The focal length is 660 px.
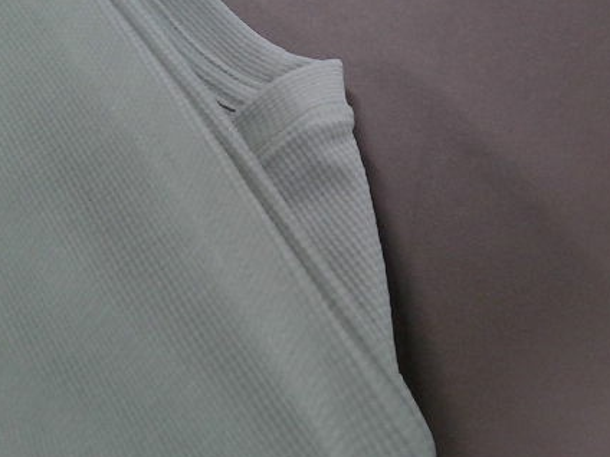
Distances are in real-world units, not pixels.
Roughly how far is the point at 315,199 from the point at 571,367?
3.68 inches

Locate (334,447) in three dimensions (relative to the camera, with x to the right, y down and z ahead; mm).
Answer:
(7, 54, 166)

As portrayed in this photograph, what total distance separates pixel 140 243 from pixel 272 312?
4.9cm

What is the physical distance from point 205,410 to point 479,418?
0.084m

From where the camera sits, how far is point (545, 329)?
0.202m

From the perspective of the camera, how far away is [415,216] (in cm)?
21.1

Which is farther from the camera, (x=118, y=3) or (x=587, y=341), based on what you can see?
(x=118, y=3)

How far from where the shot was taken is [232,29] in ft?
0.726

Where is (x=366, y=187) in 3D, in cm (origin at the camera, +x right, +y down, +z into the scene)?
(2.0, -1.3, 21.2)

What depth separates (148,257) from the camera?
19.8cm

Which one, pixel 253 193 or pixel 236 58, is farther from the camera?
pixel 236 58

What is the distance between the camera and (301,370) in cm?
17.2

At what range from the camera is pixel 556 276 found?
0.202m

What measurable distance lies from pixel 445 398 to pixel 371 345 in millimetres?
52

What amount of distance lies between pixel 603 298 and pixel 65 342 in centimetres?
16.4

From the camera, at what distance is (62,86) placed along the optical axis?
8.65 inches

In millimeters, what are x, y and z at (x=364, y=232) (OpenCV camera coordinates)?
(19, 1, 206)

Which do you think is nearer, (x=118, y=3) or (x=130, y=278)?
(x=130, y=278)

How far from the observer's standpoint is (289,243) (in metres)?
0.184

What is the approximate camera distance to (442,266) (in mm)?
209

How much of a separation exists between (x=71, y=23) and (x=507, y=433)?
19.4cm
